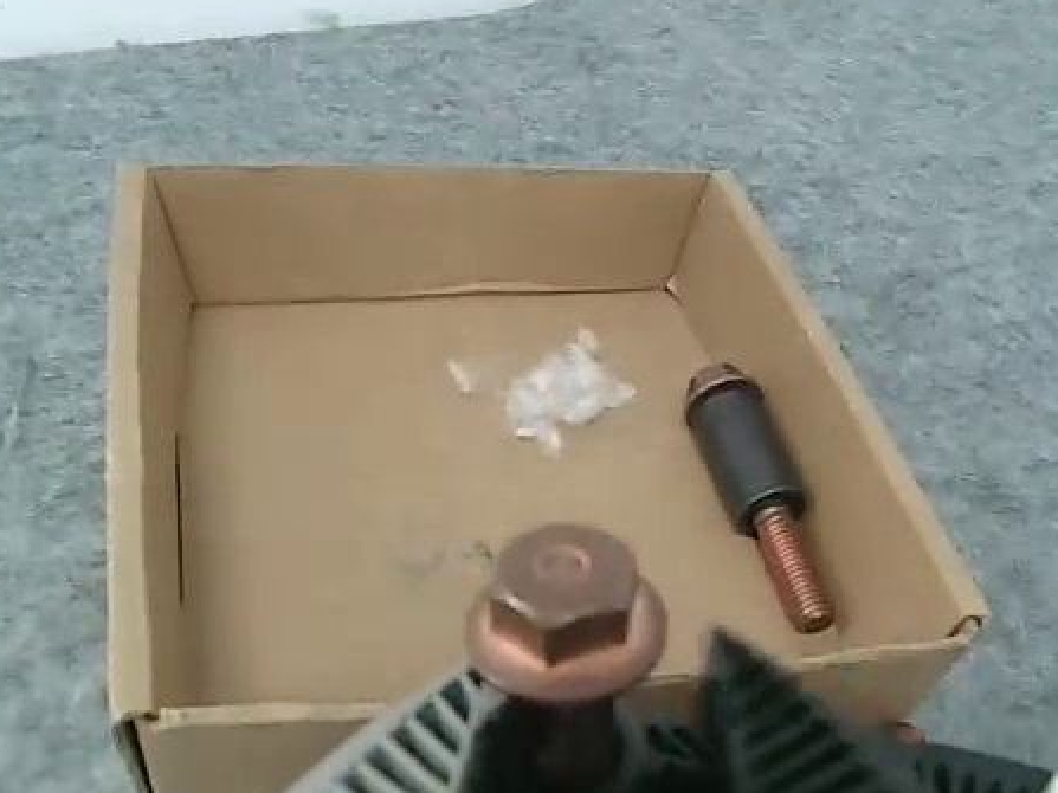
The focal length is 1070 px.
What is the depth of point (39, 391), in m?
0.254
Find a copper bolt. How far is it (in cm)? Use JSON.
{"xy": [569, 607], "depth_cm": 10.1}
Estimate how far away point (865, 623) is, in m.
0.232
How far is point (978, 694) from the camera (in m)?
0.232
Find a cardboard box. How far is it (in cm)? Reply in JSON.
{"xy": [143, 566], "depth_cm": 16.9}
